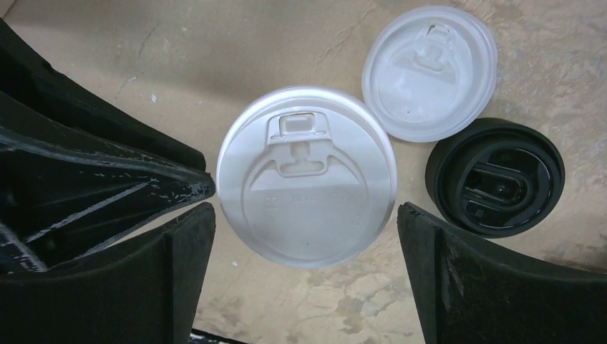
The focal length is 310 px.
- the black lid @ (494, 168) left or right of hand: Right
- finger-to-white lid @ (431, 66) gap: 0.153 m
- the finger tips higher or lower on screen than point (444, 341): Higher
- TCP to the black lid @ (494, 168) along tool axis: 0.056 m
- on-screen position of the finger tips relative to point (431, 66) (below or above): Below
